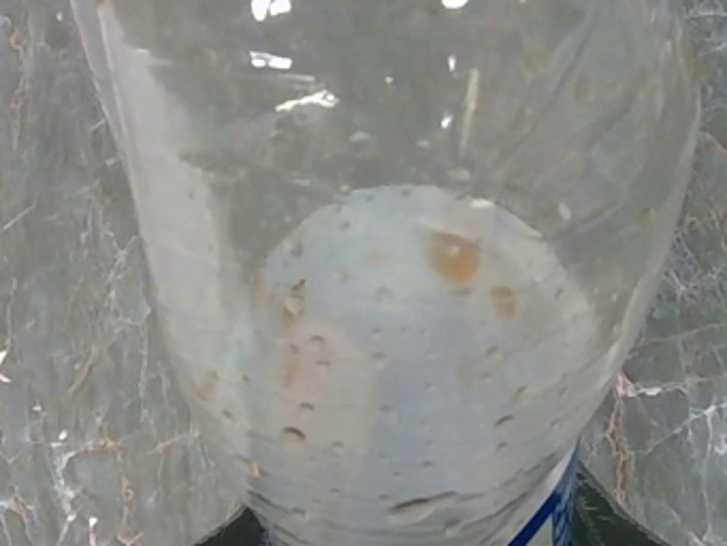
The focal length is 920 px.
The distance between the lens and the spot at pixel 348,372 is 3 in.
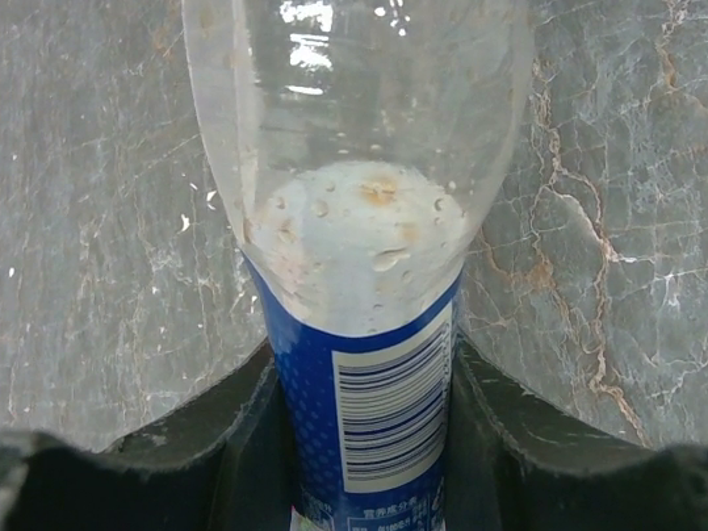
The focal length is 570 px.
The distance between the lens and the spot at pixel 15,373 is 17 in.
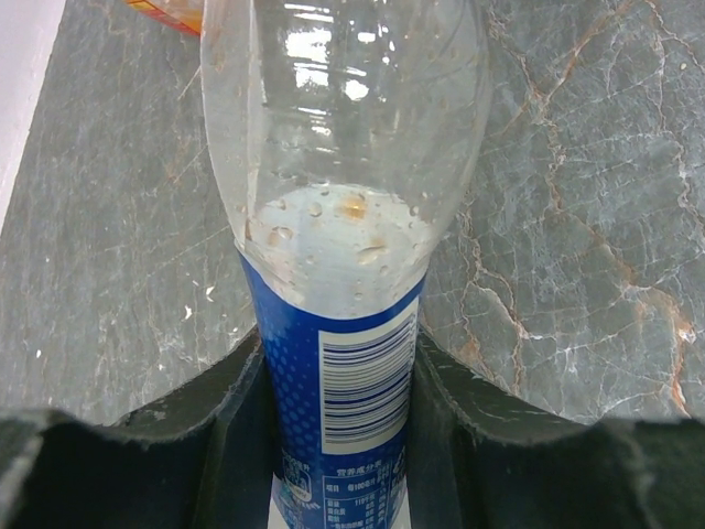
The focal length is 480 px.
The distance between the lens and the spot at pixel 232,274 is 13 in.
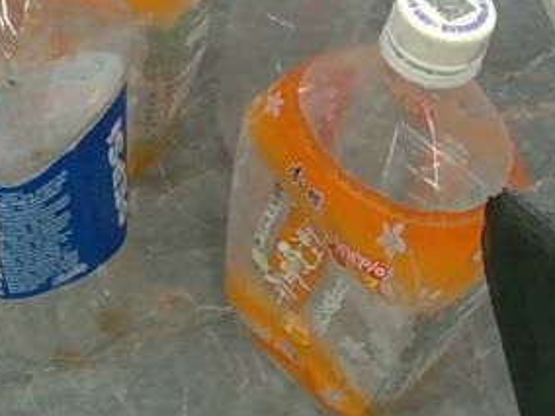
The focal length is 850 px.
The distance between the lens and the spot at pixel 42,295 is 13 in.
